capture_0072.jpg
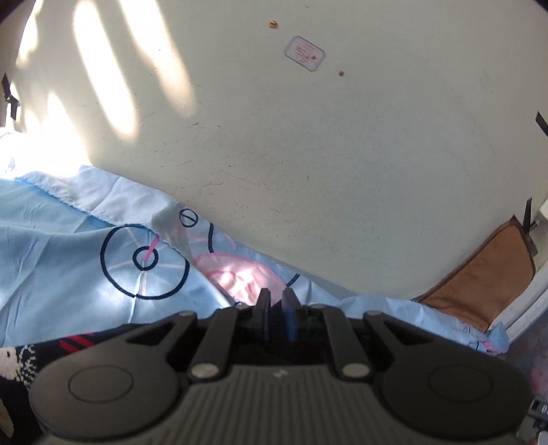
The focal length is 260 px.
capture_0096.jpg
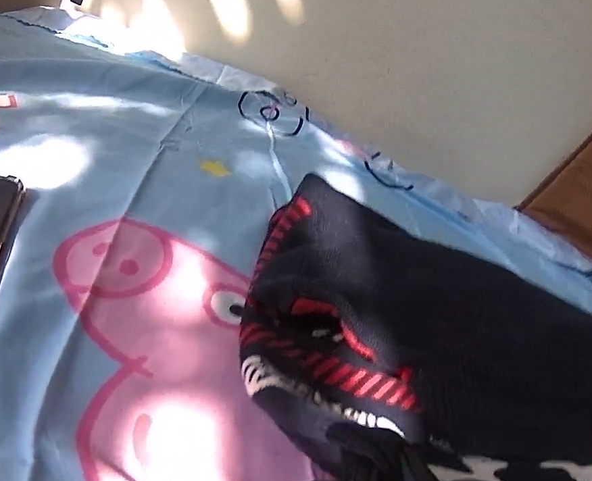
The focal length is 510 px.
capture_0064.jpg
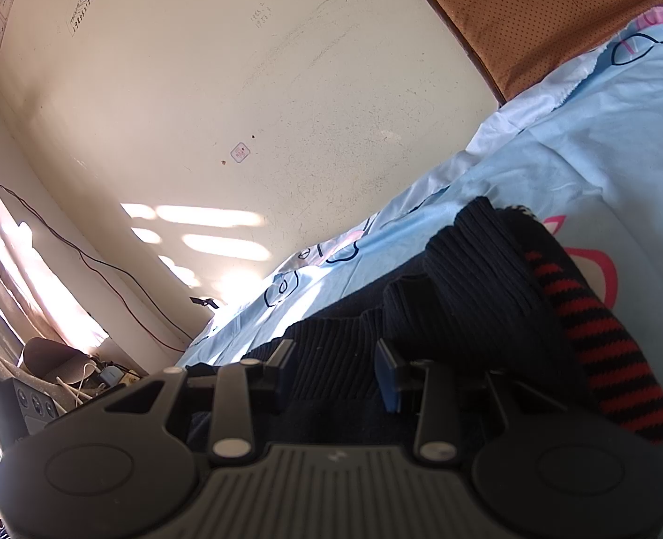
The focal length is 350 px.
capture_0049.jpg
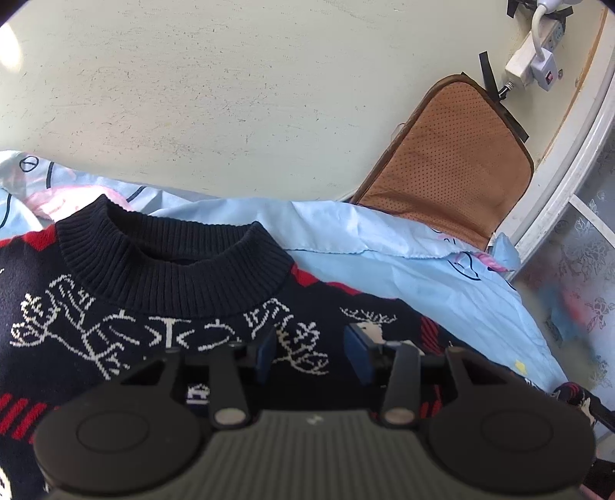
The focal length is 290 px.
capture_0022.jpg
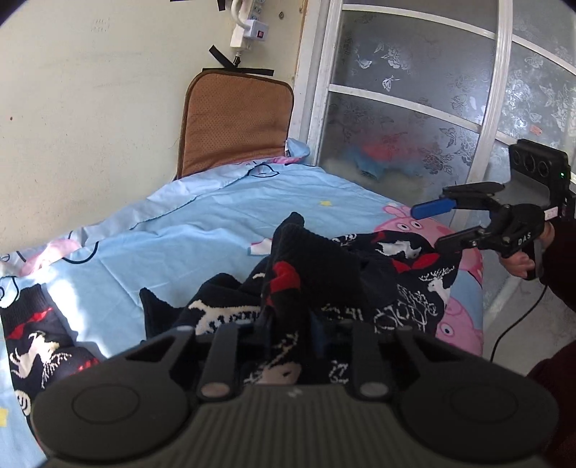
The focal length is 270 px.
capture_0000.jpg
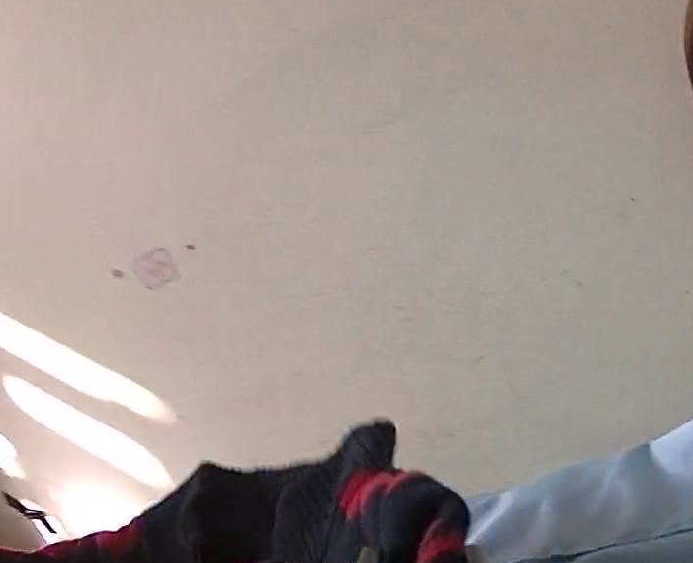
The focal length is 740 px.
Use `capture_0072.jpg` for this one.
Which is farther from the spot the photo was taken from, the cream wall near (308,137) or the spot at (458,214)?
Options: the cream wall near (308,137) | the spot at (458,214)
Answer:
the spot at (458,214)
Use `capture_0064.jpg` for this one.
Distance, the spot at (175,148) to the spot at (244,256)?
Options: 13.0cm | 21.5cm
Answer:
21.5cm
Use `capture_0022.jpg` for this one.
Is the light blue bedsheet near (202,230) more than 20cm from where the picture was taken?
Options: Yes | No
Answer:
Yes
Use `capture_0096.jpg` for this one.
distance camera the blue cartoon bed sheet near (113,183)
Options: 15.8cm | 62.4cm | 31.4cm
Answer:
31.4cm
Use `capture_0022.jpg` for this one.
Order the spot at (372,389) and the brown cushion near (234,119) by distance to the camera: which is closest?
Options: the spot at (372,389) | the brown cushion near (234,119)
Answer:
the spot at (372,389)
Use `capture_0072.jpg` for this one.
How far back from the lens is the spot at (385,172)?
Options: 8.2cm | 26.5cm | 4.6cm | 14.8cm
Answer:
26.5cm
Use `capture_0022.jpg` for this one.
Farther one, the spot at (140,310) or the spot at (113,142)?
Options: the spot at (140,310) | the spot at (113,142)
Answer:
the spot at (113,142)
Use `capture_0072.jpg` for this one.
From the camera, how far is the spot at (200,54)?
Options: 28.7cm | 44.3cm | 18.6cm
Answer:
18.6cm
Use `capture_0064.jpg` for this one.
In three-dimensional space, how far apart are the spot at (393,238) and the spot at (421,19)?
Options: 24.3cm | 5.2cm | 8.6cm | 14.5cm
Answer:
24.3cm
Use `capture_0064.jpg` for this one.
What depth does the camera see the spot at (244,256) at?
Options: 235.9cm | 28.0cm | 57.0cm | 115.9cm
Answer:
57.0cm
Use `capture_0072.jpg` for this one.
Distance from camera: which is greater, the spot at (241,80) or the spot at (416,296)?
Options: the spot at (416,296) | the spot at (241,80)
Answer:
the spot at (416,296)
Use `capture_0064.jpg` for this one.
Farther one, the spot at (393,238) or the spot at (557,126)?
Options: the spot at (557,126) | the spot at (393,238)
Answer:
the spot at (393,238)
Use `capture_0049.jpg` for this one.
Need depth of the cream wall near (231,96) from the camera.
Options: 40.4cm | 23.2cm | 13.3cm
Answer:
23.2cm
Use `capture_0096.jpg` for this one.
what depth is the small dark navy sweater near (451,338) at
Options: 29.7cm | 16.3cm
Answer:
29.7cm
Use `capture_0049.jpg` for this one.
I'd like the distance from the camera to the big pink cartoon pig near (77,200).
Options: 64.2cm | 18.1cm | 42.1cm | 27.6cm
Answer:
18.1cm
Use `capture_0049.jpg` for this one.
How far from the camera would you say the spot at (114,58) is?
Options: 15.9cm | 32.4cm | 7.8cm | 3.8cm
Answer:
15.9cm
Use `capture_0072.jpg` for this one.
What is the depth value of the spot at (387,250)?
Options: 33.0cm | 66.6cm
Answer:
33.0cm
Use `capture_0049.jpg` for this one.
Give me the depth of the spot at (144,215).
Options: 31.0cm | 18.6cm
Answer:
18.6cm
